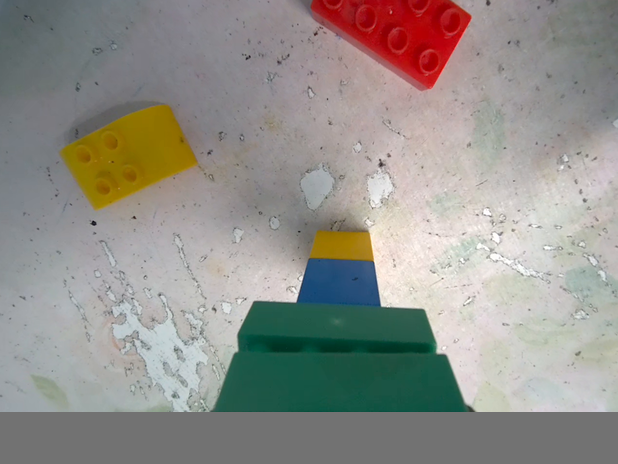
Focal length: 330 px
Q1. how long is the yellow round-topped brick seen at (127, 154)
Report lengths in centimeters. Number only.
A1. 5.8

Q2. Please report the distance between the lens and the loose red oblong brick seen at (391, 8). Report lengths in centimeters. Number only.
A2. 14.1

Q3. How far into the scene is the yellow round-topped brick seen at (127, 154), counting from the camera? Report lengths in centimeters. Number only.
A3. 16.1

